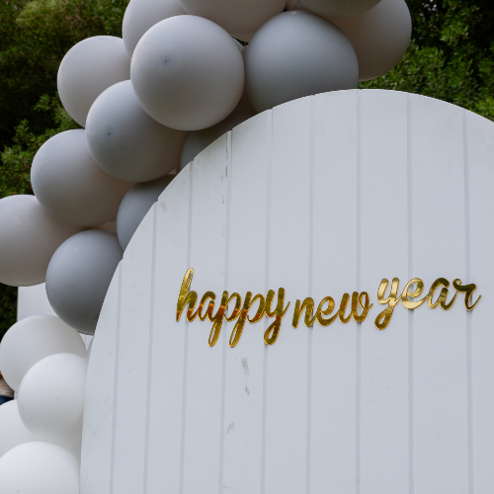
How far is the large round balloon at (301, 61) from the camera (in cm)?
146.2
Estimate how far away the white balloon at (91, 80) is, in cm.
188.2
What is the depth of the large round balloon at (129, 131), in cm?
161.1
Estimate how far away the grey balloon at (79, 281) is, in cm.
176.0
